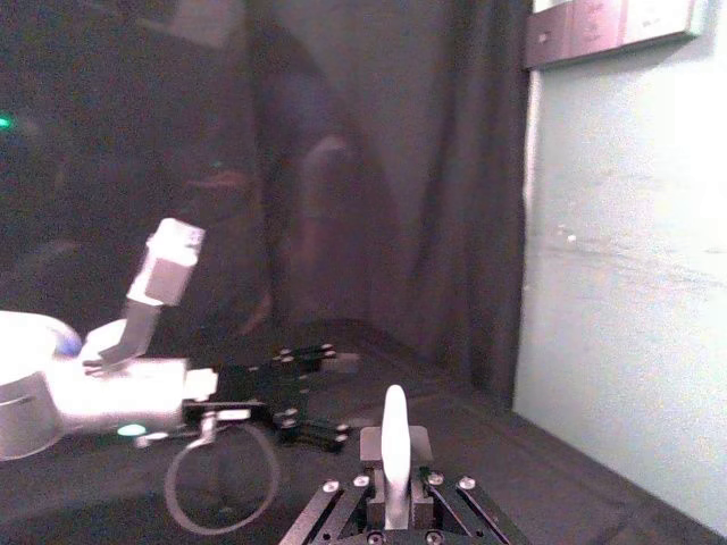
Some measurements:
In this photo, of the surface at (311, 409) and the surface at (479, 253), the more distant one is the surface at (479, 253).
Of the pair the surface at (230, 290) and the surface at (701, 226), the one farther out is the surface at (230, 290).
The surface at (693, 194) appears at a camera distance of 0.630 metres.
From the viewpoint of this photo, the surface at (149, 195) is 0.741 metres away.
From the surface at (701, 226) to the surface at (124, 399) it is 0.738 metres.
